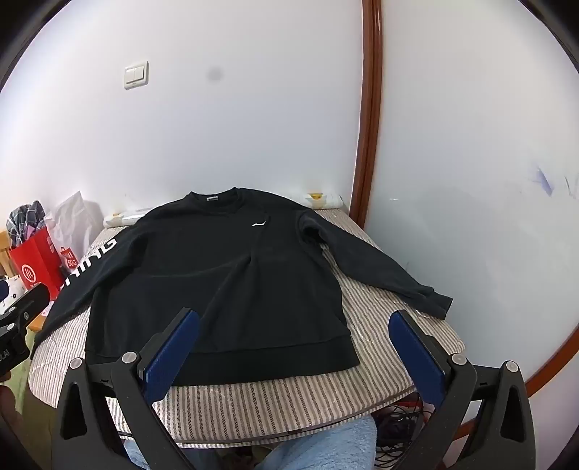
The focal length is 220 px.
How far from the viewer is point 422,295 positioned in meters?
0.397

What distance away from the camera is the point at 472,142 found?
14.05 inches

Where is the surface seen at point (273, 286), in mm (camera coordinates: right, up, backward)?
(-34, -73, -409)

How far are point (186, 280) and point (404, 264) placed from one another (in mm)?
623

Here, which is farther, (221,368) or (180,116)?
(180,116)

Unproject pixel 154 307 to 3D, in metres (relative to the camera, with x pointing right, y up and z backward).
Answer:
(-0.257, -0.113, -0.350)

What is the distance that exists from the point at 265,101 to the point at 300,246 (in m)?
0.493

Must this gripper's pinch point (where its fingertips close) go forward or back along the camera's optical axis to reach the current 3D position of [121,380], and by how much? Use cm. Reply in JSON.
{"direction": "back", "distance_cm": 8.2}

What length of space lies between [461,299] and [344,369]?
393mm

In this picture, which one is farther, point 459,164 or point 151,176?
point 151,176

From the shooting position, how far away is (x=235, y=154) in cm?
67.9

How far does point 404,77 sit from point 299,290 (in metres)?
0.713

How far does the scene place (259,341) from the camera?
31.2 cm

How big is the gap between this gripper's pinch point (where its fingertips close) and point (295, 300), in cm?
25.5

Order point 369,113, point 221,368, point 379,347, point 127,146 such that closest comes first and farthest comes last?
point 221,368
point 379,347
point 127,146
point 369,113

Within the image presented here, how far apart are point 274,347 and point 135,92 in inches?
33.51

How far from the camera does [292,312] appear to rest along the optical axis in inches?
14.16

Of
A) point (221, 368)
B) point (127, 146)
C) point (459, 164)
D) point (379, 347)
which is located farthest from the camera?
point (127, 146)

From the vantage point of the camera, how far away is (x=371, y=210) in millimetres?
801

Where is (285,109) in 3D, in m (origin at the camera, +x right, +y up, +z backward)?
(-0.022, 0.456, -0.644)

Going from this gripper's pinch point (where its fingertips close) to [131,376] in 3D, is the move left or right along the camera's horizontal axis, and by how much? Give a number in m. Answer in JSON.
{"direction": "left", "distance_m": 0.054}

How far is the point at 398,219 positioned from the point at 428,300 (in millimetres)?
347

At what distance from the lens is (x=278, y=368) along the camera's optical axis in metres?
0.279

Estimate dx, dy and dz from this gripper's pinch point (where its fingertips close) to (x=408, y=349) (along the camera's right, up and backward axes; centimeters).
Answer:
(5.1, -1.0, 4.6)

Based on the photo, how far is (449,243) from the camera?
1.571 feet

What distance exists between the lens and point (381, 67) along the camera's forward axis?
1.868 feet

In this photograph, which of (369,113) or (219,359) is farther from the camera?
(369,113)
